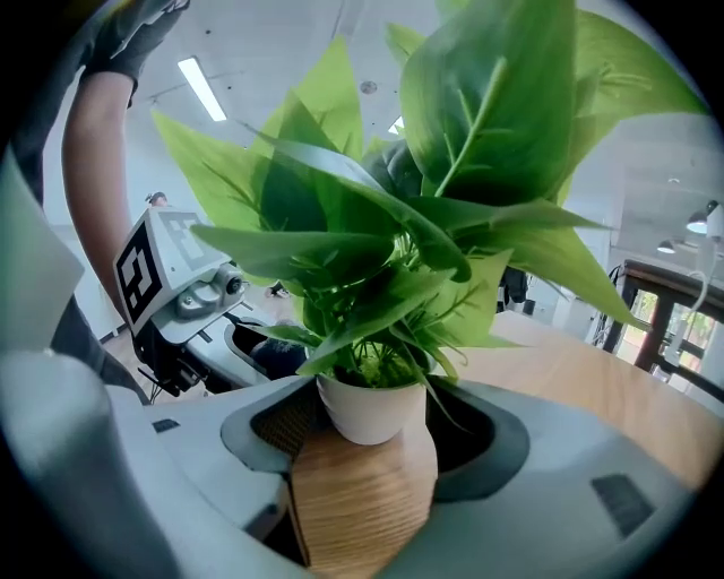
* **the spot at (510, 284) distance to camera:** 4.6 feet.
